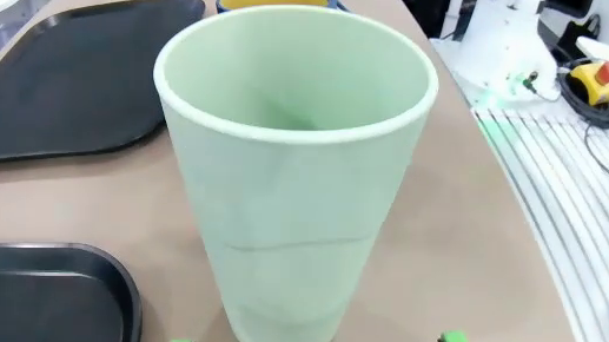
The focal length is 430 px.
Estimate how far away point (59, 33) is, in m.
0.458
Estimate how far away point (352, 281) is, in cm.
17.3
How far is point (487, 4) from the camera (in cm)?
61.4
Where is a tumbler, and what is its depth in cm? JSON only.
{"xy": [296, 175], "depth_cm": 10.5}
